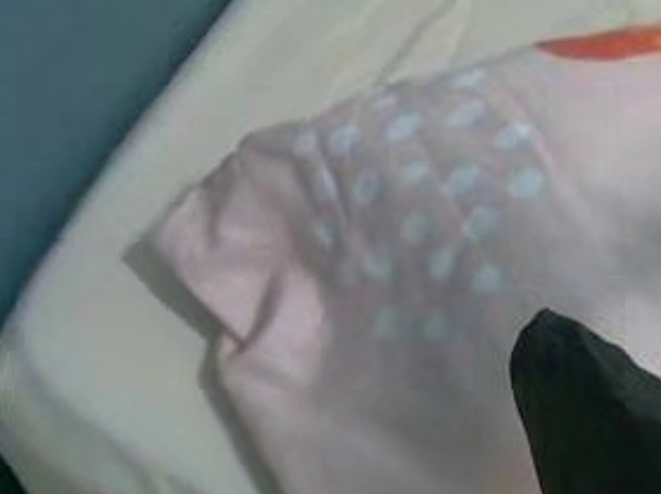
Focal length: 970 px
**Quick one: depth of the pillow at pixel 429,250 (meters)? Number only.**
0.382

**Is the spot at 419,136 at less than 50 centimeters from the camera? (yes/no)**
yes

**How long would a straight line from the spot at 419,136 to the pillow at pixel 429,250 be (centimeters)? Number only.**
4.9

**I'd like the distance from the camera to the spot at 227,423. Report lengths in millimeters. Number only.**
441

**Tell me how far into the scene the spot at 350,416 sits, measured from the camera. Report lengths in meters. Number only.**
0.394

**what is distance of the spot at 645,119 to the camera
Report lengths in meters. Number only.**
0.377

